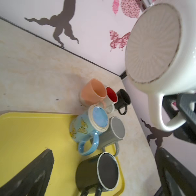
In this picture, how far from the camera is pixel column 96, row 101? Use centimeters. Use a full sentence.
Pixel column 96, row 101 lies at roughly 44.4cm from the camera.
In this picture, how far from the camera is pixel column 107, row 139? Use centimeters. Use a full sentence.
Pixel column 107, row 139 lies at roughly 36.6cm from the camera.
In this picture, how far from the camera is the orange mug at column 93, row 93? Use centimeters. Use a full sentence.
The orange mug at column 93, row 93 lies at roughly 41.7cm from the camera.
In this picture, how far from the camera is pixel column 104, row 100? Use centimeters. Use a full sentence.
Pixel column 104, row 100 lies at roughly 49.7cm from the camera.
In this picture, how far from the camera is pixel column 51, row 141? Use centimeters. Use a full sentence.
Pixel column 51, row 141 lies at roughly 32.6cm from the camera.
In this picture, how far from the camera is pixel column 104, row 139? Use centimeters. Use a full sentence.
Pixel column 104, row 139 lies at roughly 37.2cm from the camera.
